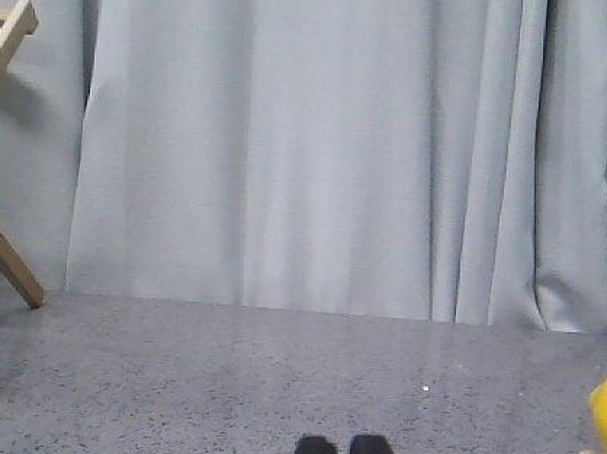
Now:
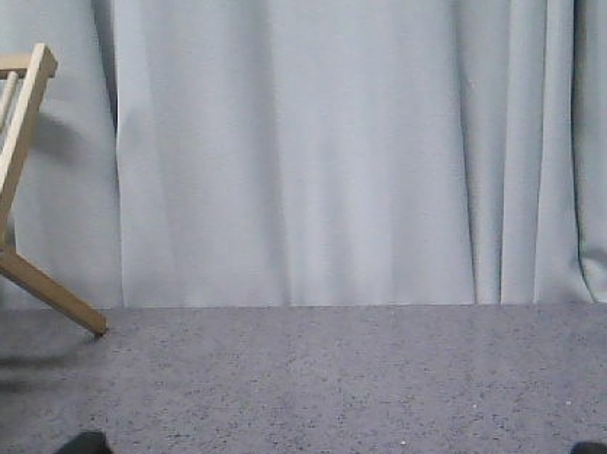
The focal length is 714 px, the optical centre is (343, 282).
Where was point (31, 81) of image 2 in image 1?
[8, 30]
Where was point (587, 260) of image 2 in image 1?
[542, 287]
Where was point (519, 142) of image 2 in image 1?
[485, 157]
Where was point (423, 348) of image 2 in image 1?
[375, 345]
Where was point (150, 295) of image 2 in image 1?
[95, 279]
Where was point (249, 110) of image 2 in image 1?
[223, 99]
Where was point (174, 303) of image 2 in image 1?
[120, 291]
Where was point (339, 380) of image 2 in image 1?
[286, 360]
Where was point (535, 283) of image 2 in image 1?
[490, 305]
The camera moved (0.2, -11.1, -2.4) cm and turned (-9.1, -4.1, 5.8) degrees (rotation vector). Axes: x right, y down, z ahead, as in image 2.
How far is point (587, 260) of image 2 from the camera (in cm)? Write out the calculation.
Match in image 1: (542, 287)
Lens distortion: small
With the camera's turn undone = (542, 287) rotated by (9.1, 4.1, -5.8) degrees = (595, 148)
Parallax in y = 148 - 260 = -112 px
Pixels from centre = 148 - 282 = -134 px
Depth = (focal length * move down - pixels from centre * move ahead) / parallax = (714 * (-11.1) - (-134) * (-2.4)) / (-112) = (-7925.4 - 321.6) / (-112) = -8247 / (-112) = 73.6 cm
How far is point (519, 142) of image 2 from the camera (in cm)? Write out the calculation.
Match in image 1: (485, 157)
Lens distortion: small
With the camera's turn undone = (485, 157) rotated by (9.1, 4.1, -5.8) degrees = (526, 15)
Parallax in y = 15 - 142 = -127 px
Pixels from centre = 15 - 282 = -267 px
Depth = (focal length * move down - pixels from centre * move ahead) / parallax = (714 * (-11.1) - (-267) * (-2.4)) / (-127) = (-7925.4 - 640.8) / (-127) = -8566.2 / (-127) = 67.5 cm
